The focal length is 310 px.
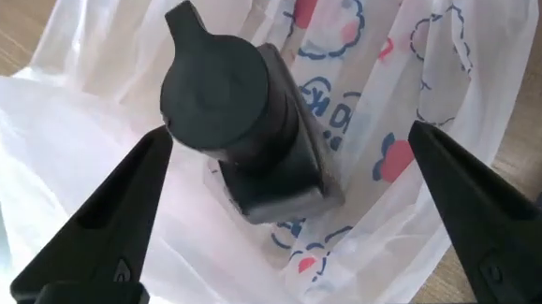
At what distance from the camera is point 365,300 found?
137mm

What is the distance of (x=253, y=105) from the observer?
72 millimetres

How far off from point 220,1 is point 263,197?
0.545 ft

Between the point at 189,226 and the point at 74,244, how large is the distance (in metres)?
0.071

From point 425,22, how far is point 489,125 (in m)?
0.085

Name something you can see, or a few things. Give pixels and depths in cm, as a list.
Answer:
- black flip cap (232, 104): 7.3 cm

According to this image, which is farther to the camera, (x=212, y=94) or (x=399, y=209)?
(x=399, y=209)

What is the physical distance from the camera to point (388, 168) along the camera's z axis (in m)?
0.184

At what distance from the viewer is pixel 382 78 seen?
0.196 m

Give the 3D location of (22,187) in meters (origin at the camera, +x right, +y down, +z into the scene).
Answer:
(-0.097, 0.014, 0.116)

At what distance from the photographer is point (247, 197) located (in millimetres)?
104

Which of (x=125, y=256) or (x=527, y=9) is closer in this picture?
(x=125, y=256)

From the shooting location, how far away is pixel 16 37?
0.311m

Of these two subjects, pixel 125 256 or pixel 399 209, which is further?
pixel 399 209

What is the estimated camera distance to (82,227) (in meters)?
0.074

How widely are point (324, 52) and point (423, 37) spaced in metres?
0.061

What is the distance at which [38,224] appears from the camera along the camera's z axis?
112 mm

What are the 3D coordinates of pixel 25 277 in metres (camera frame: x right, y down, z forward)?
(-0.051, 0.026, 0.063)
